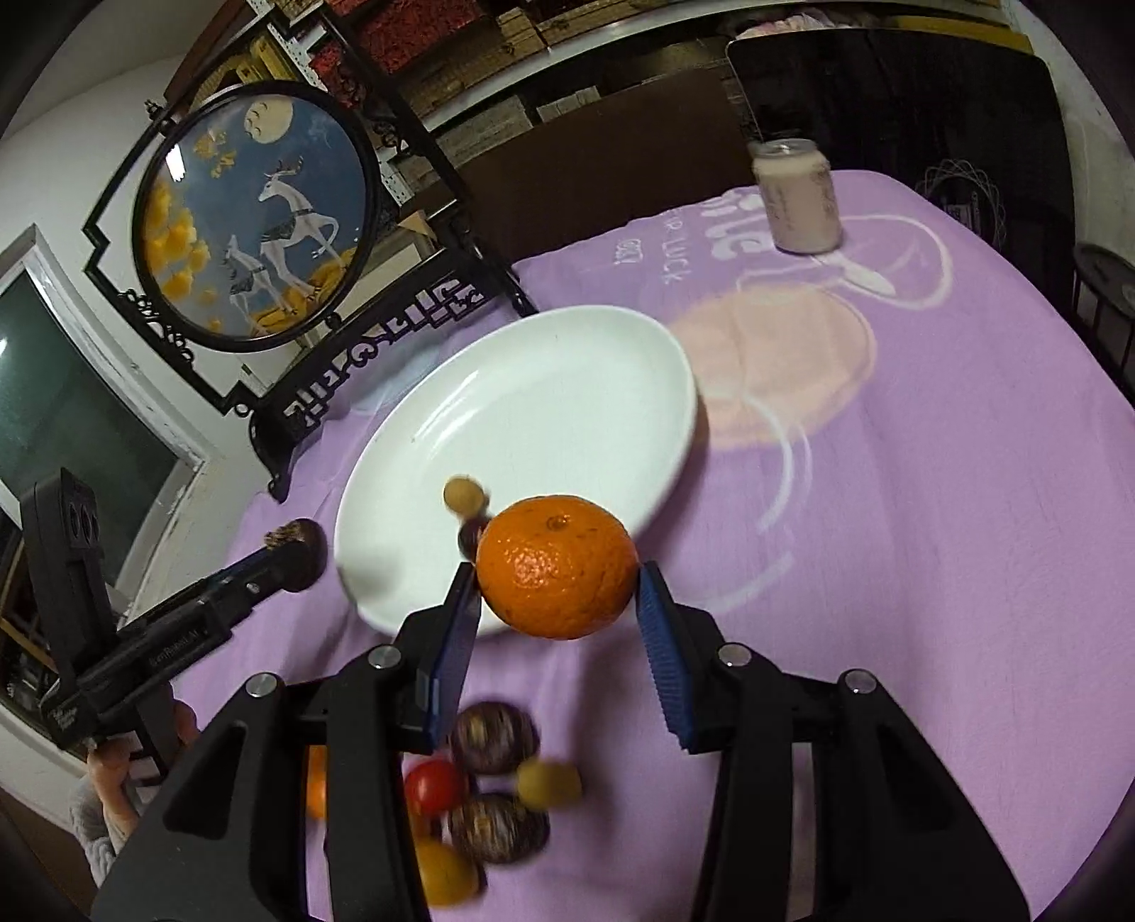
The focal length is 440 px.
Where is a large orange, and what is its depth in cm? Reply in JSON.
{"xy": [557, 562], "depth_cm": 10.6}
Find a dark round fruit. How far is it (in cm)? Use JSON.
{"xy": [490, 827], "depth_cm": 12.8}
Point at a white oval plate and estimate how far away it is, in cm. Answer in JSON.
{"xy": [581, 401], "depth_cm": 29.1}
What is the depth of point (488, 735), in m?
0.159
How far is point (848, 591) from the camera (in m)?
0.143
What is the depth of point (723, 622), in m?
0.166
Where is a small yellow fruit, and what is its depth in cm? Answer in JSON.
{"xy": [545, 786], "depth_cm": 13.4}
